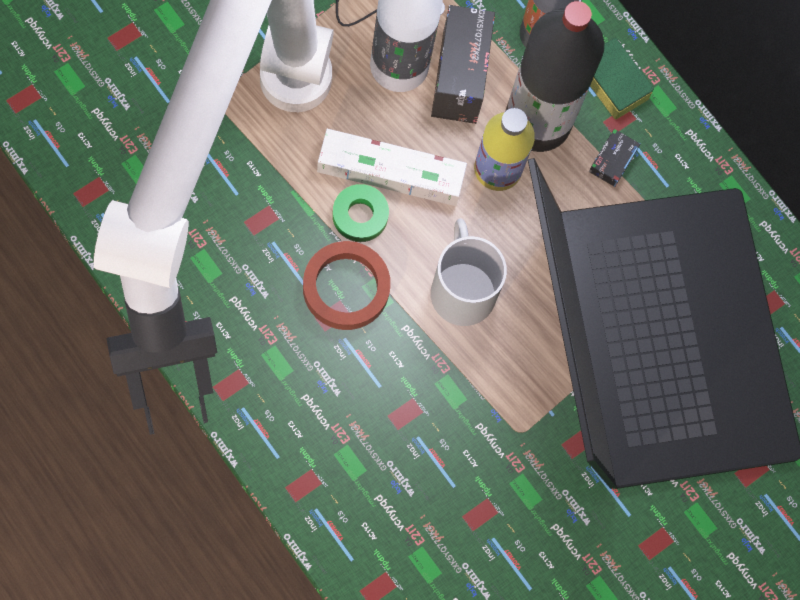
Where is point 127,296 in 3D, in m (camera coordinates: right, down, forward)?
(-0.271, -0.003, 1.822)

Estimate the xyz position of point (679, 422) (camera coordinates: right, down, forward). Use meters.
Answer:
(0.340, 0.149, 2.228)

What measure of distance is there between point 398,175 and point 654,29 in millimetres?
766

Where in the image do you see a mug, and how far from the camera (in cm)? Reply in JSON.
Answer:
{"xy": [467, 278], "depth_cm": 227.1}

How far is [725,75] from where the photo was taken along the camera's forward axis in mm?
2752

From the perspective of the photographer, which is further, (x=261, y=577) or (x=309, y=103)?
(x=261, y=577)

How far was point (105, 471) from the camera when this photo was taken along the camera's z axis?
281.6 cm

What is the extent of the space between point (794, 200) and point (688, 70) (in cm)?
26.1

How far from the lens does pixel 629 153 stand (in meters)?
2.316

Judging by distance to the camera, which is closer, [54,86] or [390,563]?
[390,563]

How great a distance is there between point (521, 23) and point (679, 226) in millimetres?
336

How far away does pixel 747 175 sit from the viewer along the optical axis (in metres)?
2.345

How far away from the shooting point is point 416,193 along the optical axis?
2.291 meters

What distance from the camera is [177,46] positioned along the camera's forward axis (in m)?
2.341

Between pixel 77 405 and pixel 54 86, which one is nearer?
pixel 54 86

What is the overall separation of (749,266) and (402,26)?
53.4 cm

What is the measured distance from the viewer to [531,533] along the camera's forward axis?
219.2cm

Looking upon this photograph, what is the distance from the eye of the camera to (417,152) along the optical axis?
2.280 meters
